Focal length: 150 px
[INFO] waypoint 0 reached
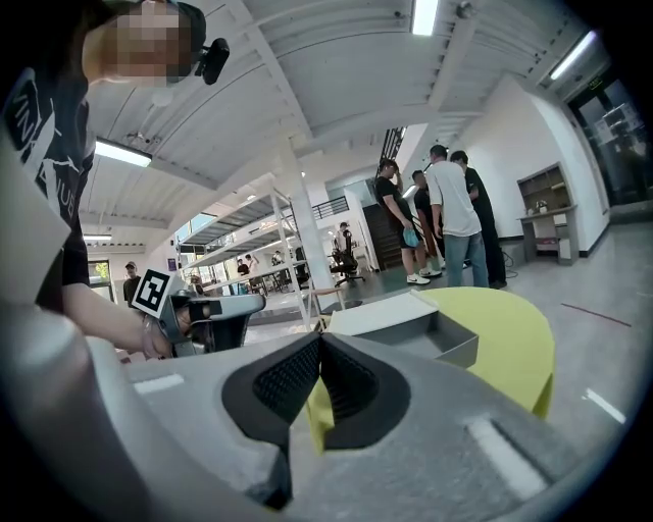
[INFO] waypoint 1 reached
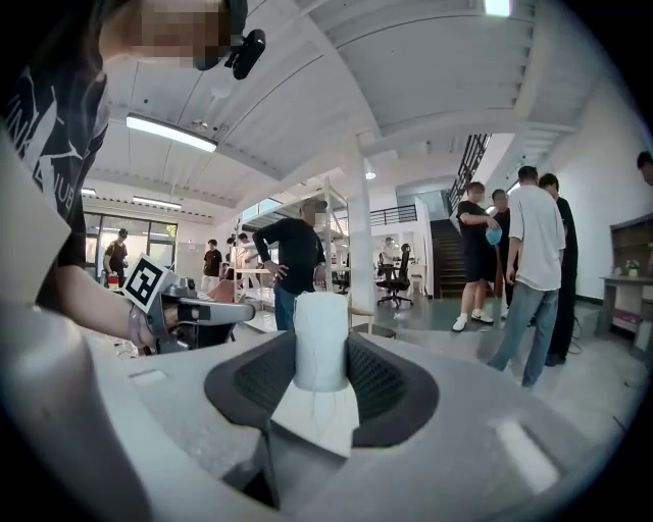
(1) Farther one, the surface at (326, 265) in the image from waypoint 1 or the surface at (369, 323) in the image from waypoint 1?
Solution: The surface at (326, 265) in the image from waypoint 1.
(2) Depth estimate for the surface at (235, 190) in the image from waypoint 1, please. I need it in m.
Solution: 3.15 meters.
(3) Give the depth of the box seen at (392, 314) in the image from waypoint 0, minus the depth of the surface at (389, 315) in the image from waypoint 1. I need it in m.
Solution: -1.83 meters.
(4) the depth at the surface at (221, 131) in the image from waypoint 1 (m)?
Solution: 1.52 meters.
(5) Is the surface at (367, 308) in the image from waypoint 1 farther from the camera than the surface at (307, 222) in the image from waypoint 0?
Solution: No.
